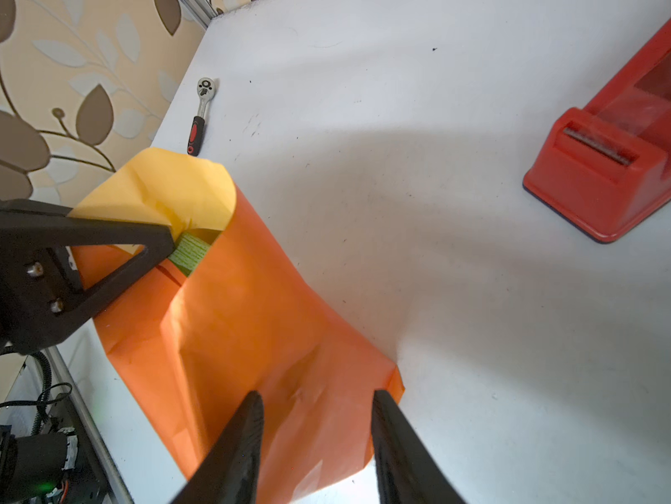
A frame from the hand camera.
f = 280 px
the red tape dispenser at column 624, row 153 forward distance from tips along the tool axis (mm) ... 68
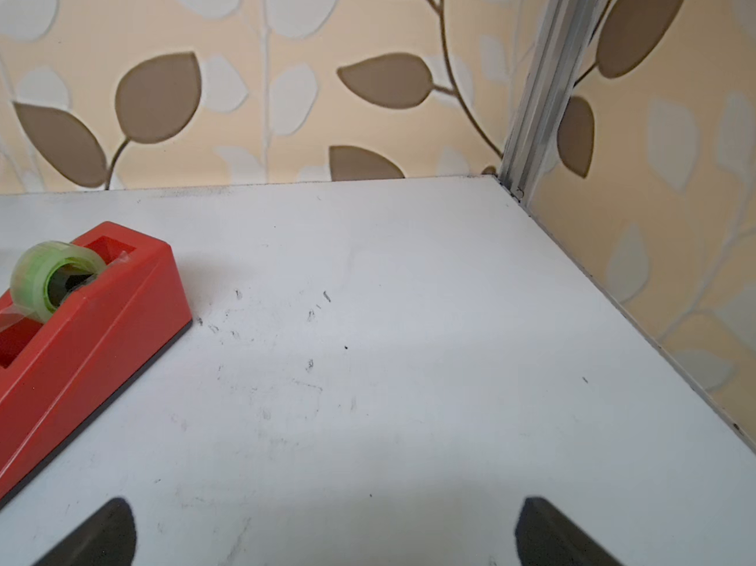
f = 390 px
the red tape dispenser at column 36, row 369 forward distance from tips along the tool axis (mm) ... 94
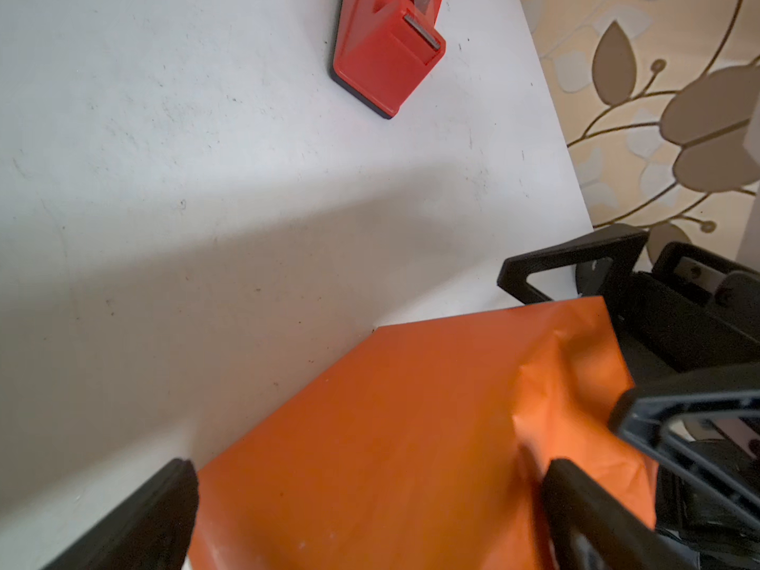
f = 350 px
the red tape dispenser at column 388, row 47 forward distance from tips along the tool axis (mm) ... 209
